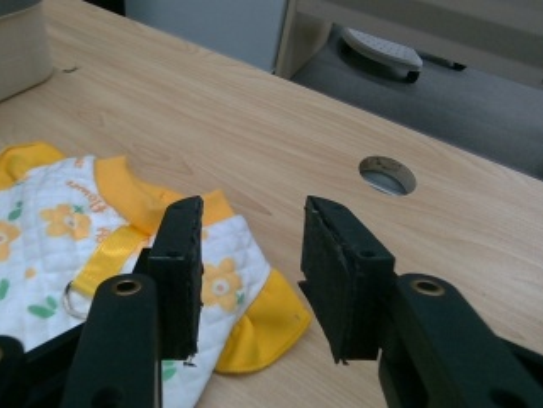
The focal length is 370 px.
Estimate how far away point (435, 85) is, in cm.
156.9
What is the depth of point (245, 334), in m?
0.20
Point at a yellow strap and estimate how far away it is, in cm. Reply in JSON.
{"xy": [116, 249], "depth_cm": 22.2}
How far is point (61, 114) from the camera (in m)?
0.34
